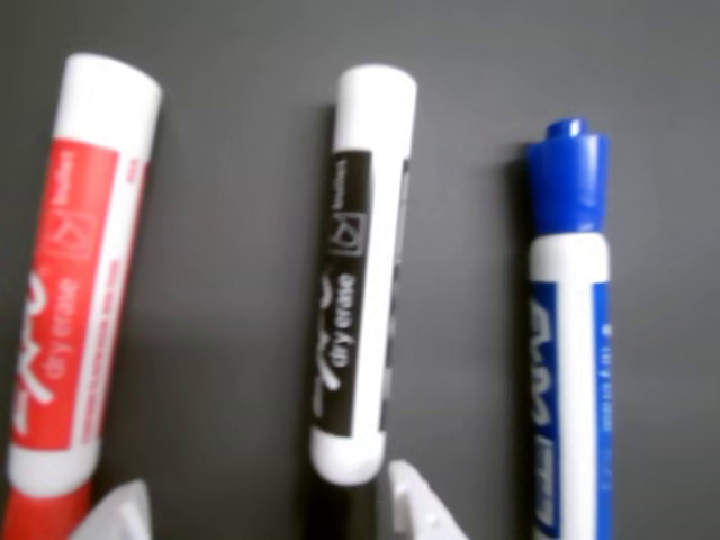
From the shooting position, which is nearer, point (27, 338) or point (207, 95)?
point (27, 338)

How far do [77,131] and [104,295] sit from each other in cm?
3.4

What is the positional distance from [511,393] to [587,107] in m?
0.084

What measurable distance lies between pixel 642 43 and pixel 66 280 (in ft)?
0.539

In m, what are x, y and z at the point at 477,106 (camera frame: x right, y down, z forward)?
(0.033, -0.046, 0.108)

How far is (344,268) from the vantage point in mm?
87

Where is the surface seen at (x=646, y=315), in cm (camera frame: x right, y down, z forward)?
(8.5, 1.2, 11.5)

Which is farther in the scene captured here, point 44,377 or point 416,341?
point 416,341

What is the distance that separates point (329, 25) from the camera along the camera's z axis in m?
0.103

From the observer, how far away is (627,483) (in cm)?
11.5

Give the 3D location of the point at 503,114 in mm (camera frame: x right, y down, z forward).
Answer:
(40, -45, 108)

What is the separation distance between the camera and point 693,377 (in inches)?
4.59

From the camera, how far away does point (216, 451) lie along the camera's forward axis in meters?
0.102

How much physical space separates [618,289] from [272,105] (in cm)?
10.9

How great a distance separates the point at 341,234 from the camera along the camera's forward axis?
0.088 m

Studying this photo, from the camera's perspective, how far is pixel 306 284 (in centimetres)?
10.3

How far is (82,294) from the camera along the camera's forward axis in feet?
0.264

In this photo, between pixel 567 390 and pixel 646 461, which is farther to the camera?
pixel 646 461

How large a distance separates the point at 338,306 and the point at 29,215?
0.260 feet

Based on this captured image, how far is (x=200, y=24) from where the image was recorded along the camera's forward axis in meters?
0.100

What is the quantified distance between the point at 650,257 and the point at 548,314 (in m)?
0.046
